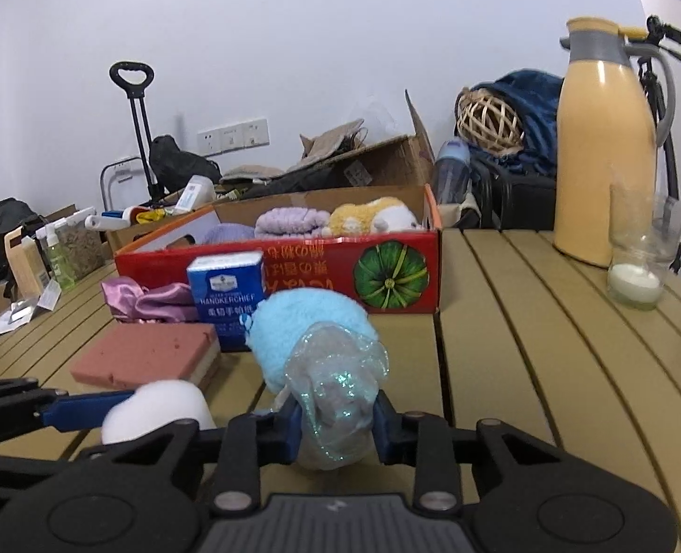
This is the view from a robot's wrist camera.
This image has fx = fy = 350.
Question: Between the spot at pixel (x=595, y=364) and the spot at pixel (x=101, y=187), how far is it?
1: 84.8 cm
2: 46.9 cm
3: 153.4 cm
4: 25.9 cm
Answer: 3: 153.4 cm

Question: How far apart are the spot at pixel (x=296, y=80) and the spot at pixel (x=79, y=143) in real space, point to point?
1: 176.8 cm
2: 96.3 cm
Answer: 2: 96.3 cm

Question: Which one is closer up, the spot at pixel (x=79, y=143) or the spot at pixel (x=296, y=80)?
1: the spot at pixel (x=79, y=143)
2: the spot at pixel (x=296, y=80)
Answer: 2: the spot at pixel (x=296, y=80)

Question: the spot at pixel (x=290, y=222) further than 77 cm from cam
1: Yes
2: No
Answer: 2: No

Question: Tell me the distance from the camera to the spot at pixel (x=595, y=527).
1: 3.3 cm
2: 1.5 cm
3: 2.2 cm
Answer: 1: 3.3 cm

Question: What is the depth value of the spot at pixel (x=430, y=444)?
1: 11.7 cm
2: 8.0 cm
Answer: 2: 8.0 cm

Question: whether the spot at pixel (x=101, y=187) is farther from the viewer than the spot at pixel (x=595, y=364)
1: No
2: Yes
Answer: 2: Yes

